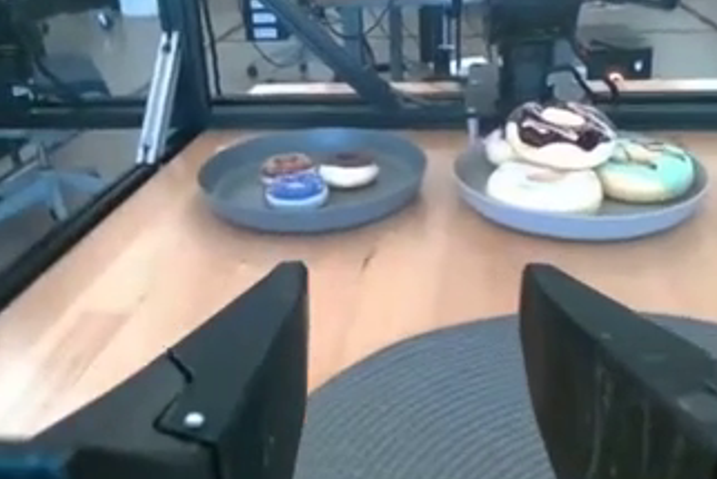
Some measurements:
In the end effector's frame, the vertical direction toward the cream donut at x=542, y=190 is down.
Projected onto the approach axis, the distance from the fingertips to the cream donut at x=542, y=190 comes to 15.0 in.
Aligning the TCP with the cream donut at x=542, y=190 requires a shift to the right.
